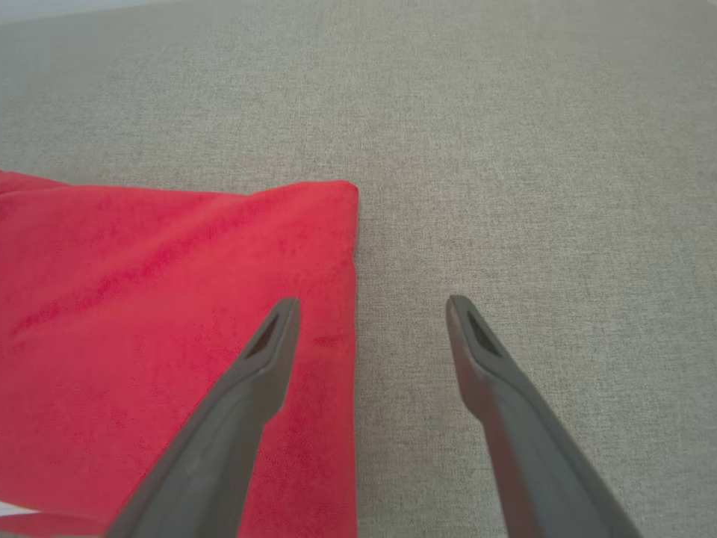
camera proximity the point at 97,430 vs the point at 561,71 - the point at 97,430
distance between the folded garment located at 131,314 and the point at 561,71 - 30 cm
the folded garment located at 131,314 z-depth - 17 cm
est. distance the point at 630,219 to the point at 16,189 - 33 cm
foreground pick, the point at 522,49 vs the point at 399,181 - the point at 399,181
